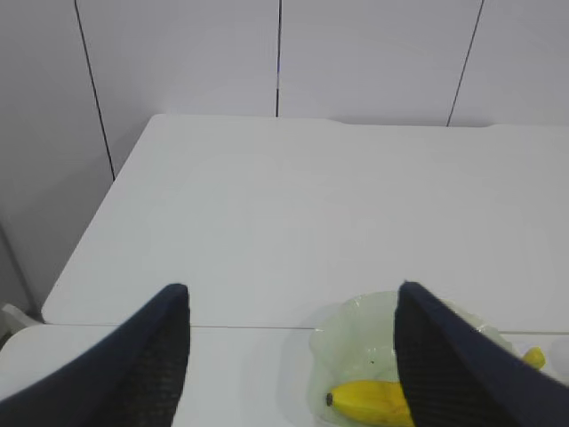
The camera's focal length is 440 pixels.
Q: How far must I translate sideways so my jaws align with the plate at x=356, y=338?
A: It's 2.9 inches right.
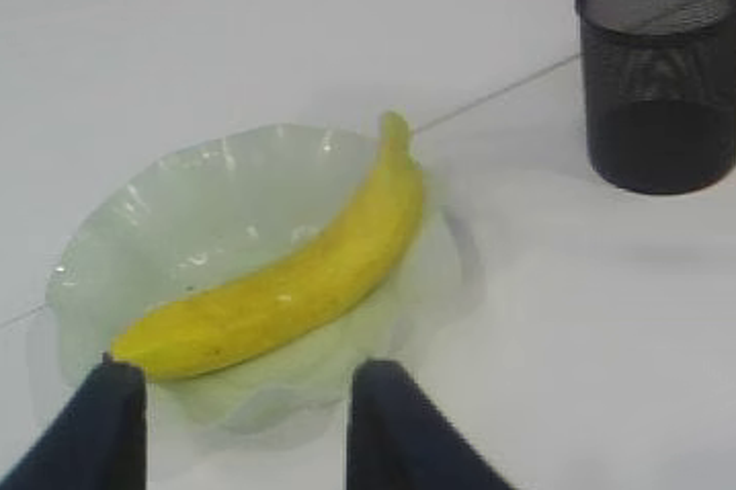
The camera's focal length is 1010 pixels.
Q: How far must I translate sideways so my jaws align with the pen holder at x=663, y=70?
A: It's 8.4 inches right.
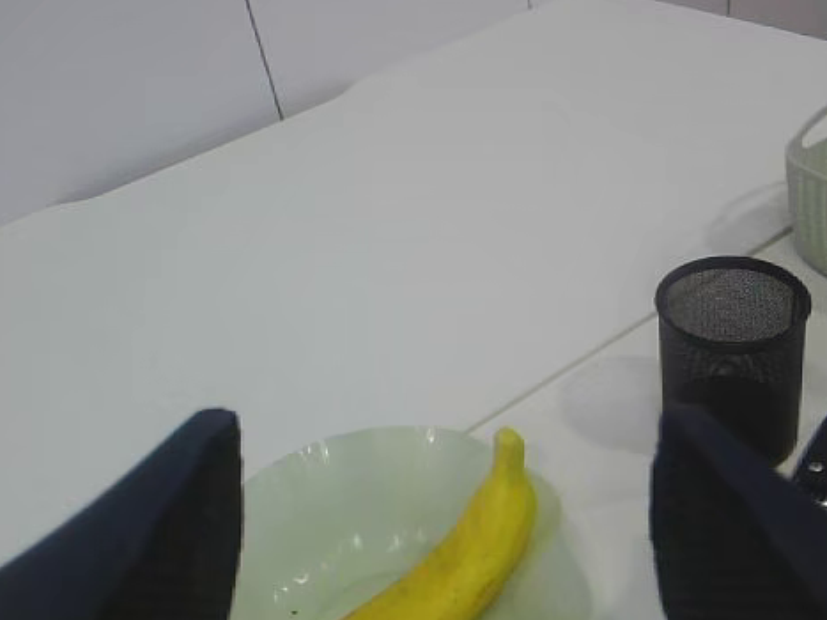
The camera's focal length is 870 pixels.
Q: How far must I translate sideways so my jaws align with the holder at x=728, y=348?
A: It's 6.2 inches right.
